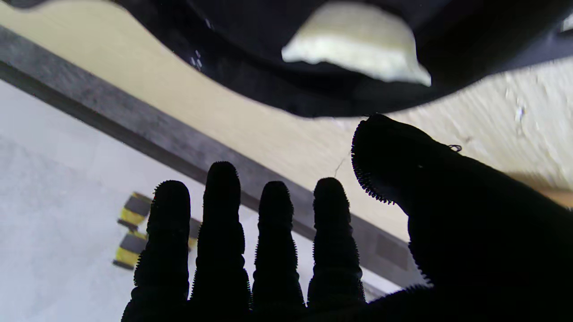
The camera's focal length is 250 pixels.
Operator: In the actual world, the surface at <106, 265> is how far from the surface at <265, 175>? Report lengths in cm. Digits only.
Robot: 27.7
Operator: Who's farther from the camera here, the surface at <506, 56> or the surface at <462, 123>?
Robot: surface at <462, 123>
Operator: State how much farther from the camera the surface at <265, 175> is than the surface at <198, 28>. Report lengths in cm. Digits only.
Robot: 29.4
